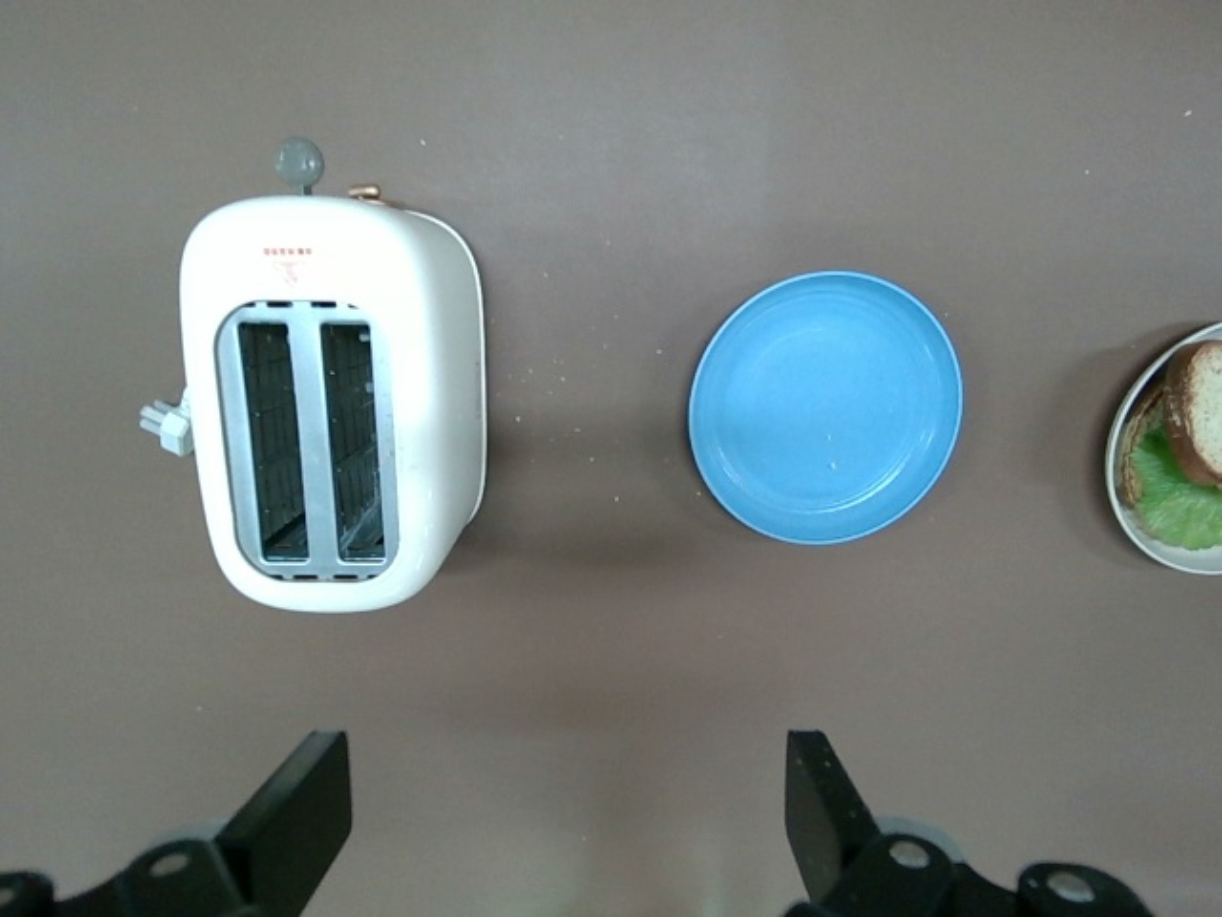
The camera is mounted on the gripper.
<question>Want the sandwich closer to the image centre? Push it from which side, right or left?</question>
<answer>Right.</answer>
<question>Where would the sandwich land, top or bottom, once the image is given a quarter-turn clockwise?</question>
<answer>Bottom.</answer>
